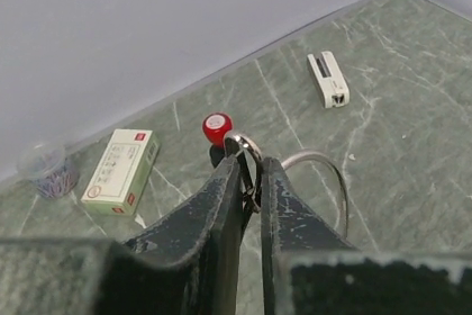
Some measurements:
Input: How broad is the small box? (Unit: cm)
Output: 6.3 centimeters
Input: distance camera the small box
(Unit: cm)
Output: 52.2 centimeters
Input: In the real world, how long is the small box? (Unit: cm)
Output: 11.6 centimeters
